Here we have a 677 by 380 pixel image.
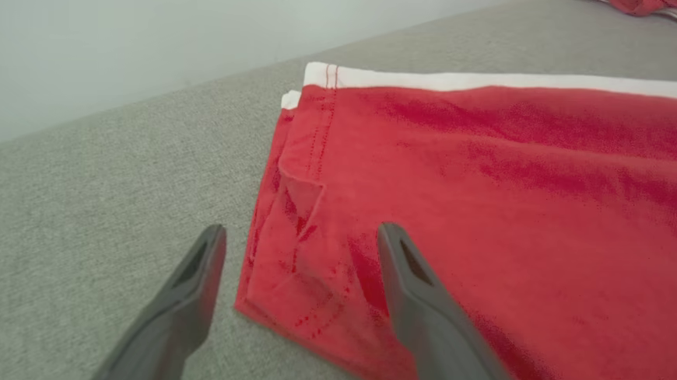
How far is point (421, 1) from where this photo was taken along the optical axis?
0.522 meters

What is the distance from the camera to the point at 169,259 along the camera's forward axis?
137mm

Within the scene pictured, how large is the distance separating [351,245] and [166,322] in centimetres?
7.0

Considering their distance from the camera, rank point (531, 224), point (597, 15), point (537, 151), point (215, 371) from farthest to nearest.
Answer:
point (597, 15) → point (537, 151) → point (531, 224) → point (215, 371)

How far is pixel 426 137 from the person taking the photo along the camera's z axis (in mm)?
177

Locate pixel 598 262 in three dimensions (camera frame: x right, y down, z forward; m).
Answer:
(0.087, 0.025, 0.133)

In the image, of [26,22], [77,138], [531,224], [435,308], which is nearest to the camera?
[435,308]

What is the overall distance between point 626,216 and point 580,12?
278mm

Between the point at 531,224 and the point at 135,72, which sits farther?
the point at 135,72

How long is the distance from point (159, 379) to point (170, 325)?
1.2cm

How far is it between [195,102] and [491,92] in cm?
16.5

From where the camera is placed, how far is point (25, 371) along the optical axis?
10.3 centimetres

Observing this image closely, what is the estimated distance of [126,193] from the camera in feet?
0.541

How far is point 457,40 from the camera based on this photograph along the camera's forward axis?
303mm

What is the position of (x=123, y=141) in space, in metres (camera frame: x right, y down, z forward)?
(-0.118, -0.028, 0.198)

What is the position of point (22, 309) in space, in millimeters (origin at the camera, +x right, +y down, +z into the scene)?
(-114, 43, 119)

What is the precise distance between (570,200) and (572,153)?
0.025 metres

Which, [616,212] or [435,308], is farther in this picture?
[616,212]

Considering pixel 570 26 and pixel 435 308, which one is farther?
pixel 570 26

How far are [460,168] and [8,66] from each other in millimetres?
388

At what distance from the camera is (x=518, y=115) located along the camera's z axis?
0.603ft

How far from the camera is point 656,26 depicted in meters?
0.327

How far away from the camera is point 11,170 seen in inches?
7.04
